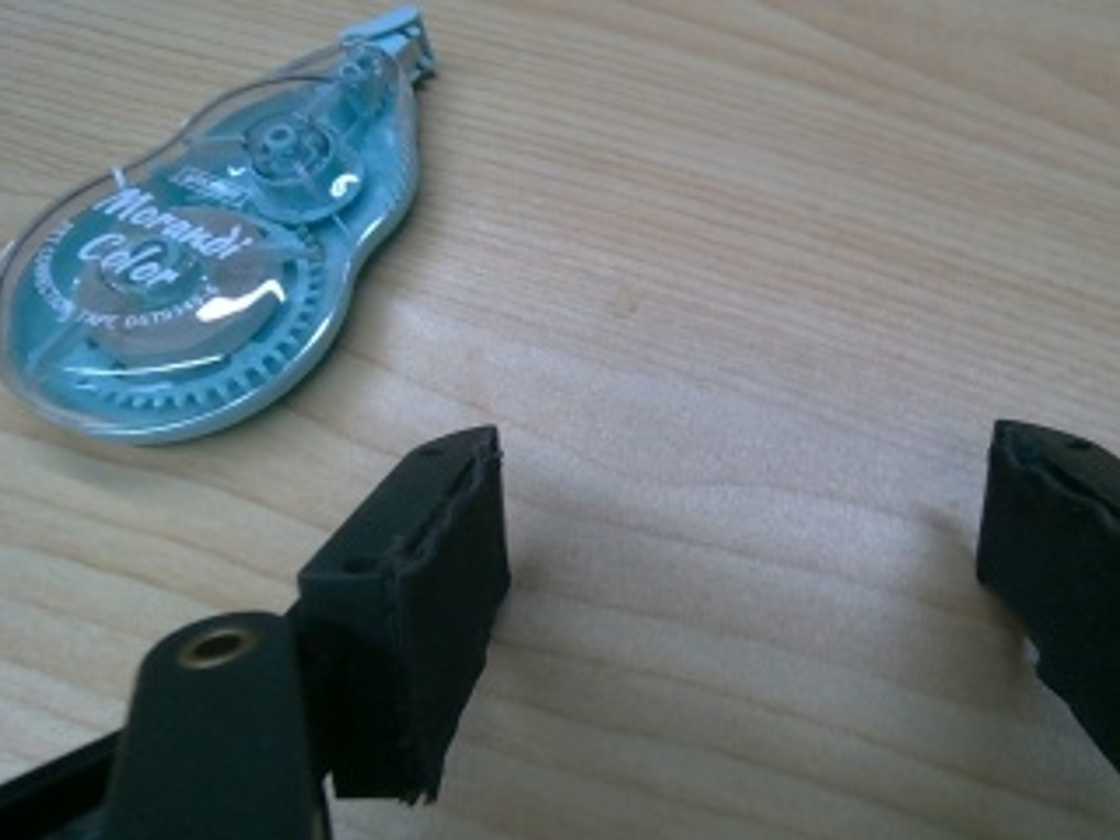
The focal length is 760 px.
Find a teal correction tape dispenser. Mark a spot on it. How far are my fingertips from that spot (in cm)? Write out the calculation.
Where the fingertips would meet: pixel (737, 463), depth ≈ 11.2 cm
Teal correction tape dispenser: pixel (169, 288), depth ≈ 11.3 cm
Forward = object depth − fingertip depth = 11.3 − 11.2 = 0.1 cm
Right of the fingertips ≈ -8.5 cm
Down from the fingertips ≈ -2.6 cm
Straight-line distance = √(forward² + right² + down²) = √(0.1² + (-8.5)² + (-2.6)²) = 8.9 cm
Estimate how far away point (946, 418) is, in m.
0.119
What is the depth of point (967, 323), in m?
0.126
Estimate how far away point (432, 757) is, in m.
0.068
